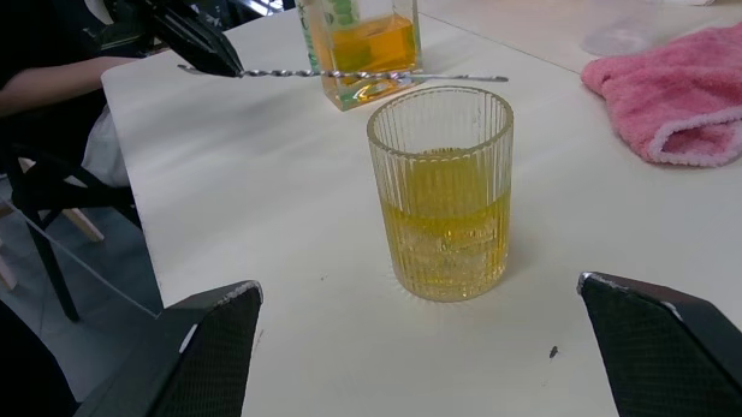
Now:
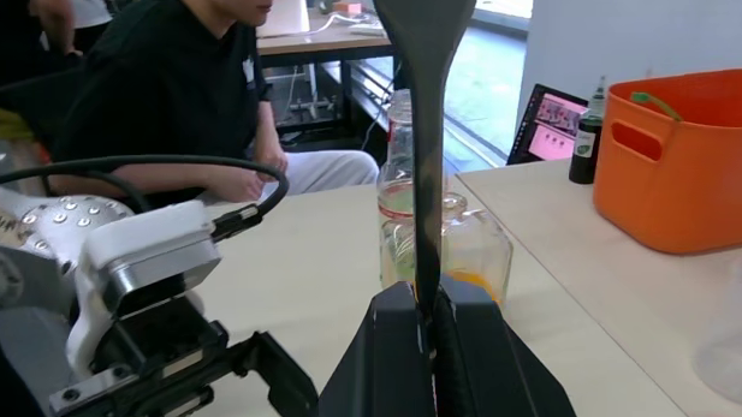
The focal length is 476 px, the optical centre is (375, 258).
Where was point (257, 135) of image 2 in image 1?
hidden
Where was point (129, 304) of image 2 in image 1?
out of view
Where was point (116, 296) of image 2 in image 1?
out of view
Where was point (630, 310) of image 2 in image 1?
[528, 31]
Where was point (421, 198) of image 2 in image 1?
moved
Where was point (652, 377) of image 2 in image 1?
[551, 61]
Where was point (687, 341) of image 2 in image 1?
[575, 37]
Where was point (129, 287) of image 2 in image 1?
out of view
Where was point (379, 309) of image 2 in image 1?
on the gripper
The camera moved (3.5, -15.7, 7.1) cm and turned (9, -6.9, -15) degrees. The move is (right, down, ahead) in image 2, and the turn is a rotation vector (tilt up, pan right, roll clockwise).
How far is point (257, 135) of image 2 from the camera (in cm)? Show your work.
Same point in image 1: hidden, so can't triangulate
Depth ≈ 124.4 cm
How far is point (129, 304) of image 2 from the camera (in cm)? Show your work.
Same point in image 1: out of view, so can't triangulate
Depth ≈ 18.9 cm
